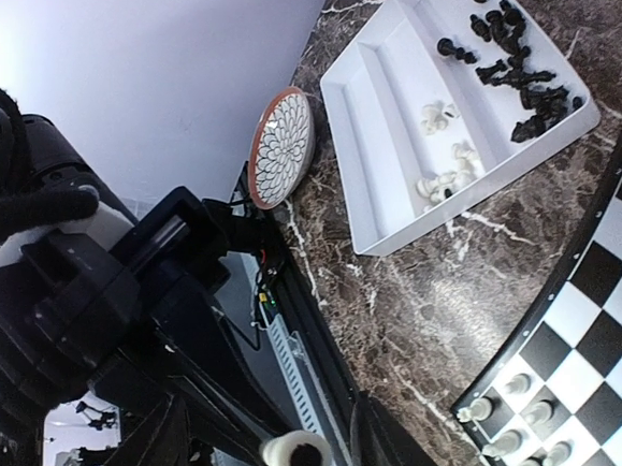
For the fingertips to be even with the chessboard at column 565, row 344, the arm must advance 7 centimeters.
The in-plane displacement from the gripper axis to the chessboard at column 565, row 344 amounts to 19 centimeters to the right and 6 centimeters down.
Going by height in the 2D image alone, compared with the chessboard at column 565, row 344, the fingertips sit lower.
